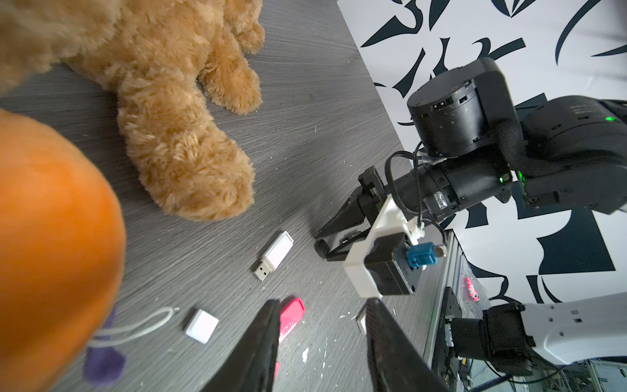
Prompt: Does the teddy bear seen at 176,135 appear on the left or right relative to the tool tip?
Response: Left!

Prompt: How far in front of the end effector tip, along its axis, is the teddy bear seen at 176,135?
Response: That'd be 0.069 meters.

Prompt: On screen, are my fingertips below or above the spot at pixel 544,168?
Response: The fingertips appear below the spot at pixel 544,168 in the frame.

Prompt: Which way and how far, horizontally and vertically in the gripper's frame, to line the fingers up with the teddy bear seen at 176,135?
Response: Move the gripper 0.086 meters left and 0.056 meters up.

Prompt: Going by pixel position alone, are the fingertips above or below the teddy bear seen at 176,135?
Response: The fingertips appear below the teddy bear seen at 176,135 in the picture.

